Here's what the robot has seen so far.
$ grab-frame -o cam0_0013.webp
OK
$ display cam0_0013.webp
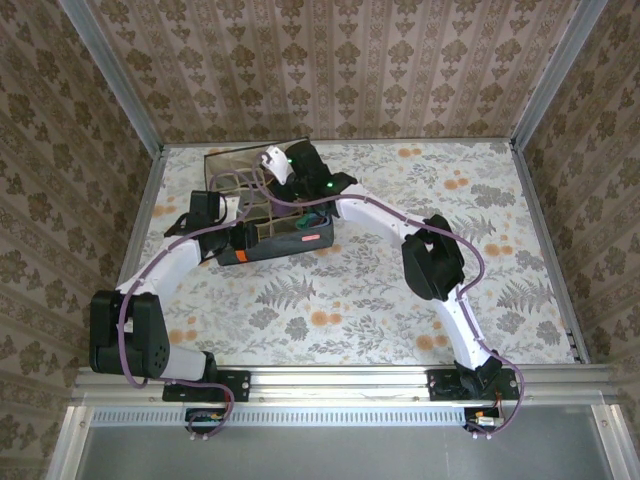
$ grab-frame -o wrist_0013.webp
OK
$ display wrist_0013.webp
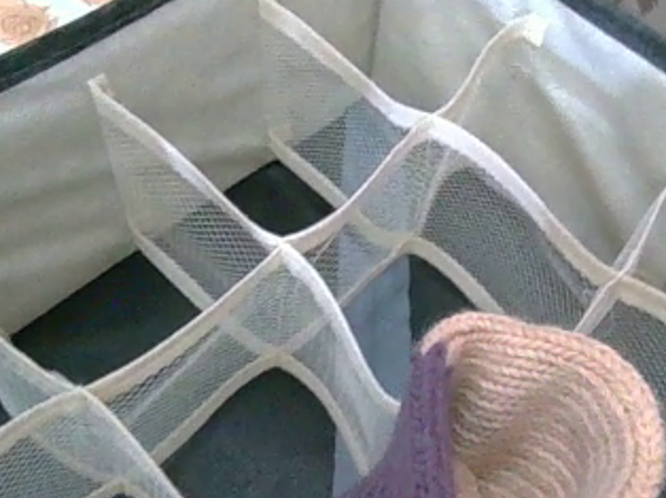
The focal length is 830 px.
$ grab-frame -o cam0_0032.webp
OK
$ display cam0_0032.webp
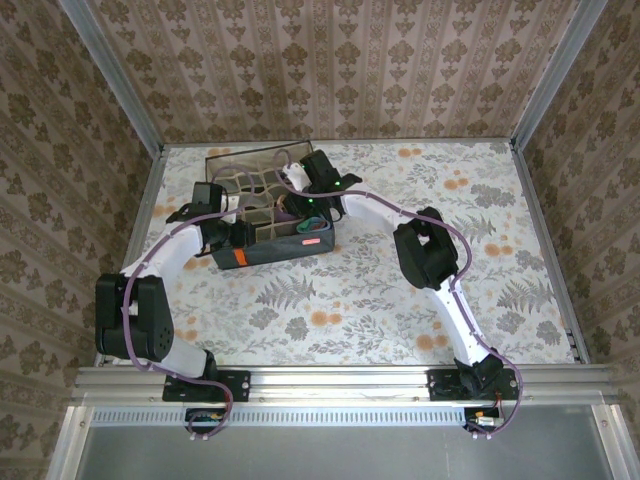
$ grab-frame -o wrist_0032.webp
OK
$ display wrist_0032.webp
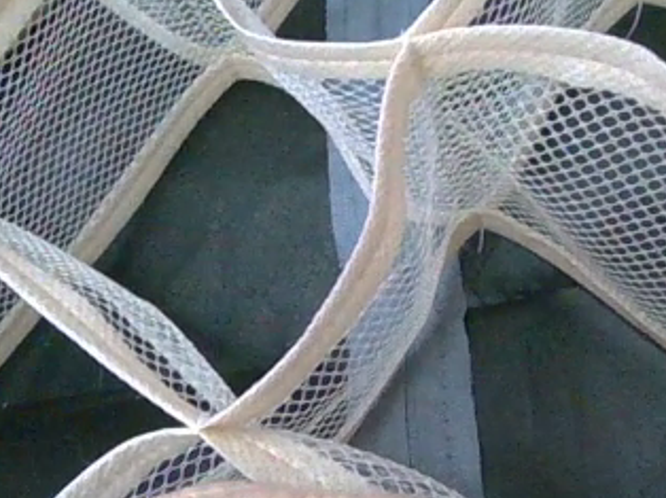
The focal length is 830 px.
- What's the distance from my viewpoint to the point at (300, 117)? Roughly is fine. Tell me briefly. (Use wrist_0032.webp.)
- Around 0.21 metres.
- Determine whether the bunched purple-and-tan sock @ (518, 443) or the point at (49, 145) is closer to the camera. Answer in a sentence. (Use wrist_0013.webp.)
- The bunched purple-and-tan sock @ (518, 443) is in front.
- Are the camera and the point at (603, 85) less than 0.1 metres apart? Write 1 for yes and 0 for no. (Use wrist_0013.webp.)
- 0
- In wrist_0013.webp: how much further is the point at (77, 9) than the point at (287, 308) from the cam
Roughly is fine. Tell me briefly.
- Roughly 0.16 metres farther from the camera.
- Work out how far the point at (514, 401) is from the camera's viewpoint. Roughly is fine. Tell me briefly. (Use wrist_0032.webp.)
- About 0.17 metres.
